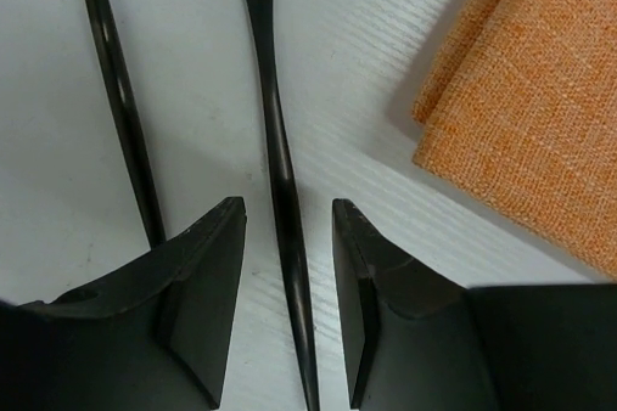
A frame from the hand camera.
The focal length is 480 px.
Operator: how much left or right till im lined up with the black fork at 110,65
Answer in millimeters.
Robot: It comes to 57 millimeters left.
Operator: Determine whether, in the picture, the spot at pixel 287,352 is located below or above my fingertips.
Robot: The spot at pixel 287,352 appears below the fingertips in the picture.
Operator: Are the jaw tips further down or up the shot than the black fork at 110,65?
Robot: In the shot, the jaw tips appear further down.
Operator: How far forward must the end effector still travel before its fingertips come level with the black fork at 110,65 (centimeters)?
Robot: Approximately 3.3 centimeters.
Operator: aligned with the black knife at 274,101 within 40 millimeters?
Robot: yes
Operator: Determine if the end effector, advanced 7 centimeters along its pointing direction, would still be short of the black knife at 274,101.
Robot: no
